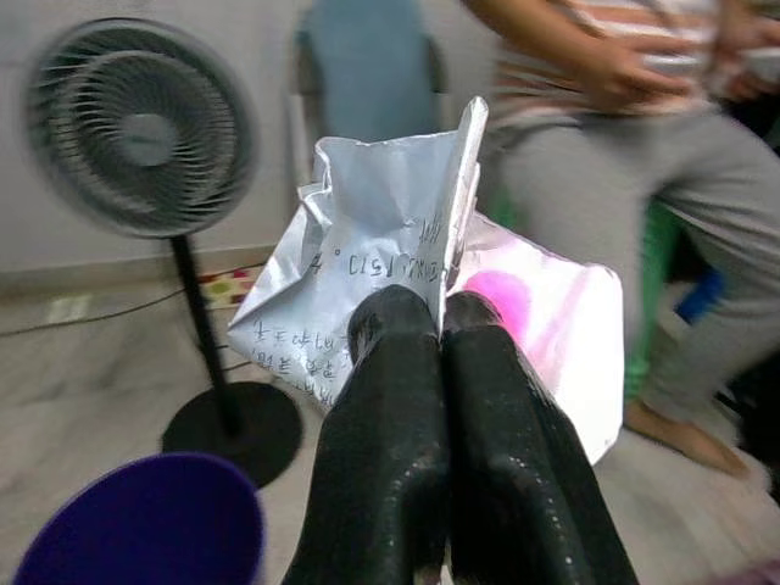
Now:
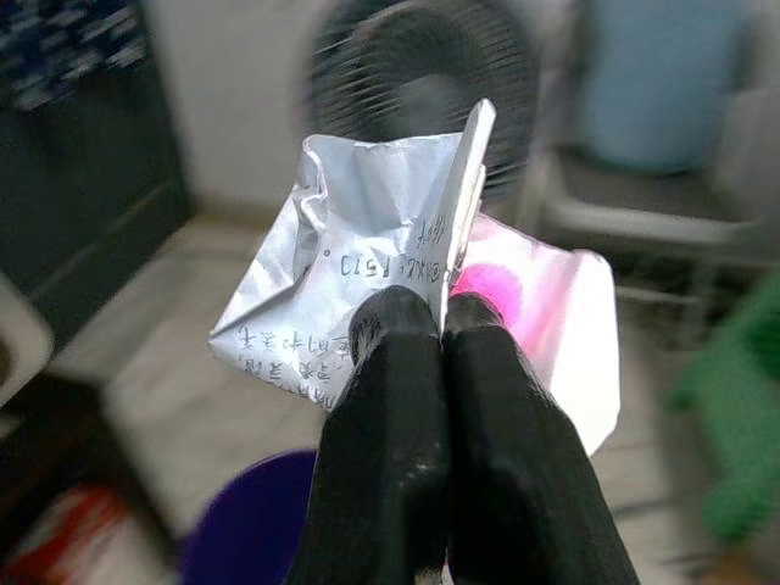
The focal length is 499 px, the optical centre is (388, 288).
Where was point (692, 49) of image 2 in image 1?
[391, 70]
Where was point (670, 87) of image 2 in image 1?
[385, 100]
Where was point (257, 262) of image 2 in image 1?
moved
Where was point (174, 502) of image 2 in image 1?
out of view
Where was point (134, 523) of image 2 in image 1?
out of view
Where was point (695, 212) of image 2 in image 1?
hidden
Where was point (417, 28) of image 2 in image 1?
[132, 83]
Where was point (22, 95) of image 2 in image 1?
out of view
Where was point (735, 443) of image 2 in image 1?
hidden
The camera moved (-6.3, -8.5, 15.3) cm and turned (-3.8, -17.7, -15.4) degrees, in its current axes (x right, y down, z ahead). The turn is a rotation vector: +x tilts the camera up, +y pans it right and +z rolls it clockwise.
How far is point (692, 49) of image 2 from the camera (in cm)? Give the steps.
Match in image 1: (391, 70)
Lens distortion: small
Corrected for the turn = (391, 70) rotated by (3.8, 17.7, 15.4) degrees = (622, 44)
Disparity in x = 622 - 692 = -70 px
Pixels from centre = 622 - 388 = 234 px
Depth = (focal length * move right - pixels from centre * move ahead) / disparity = (499 * (-6.3) - 234 * 15.3) / (-70) = (-3143.7 - 3580.2) / (-70) = -6723.9 / (-70) = 96.1 cm
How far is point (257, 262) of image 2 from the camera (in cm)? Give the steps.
Match in image 1: it moved, so can't triangulate
Estimated depth ~ 12.7 cm
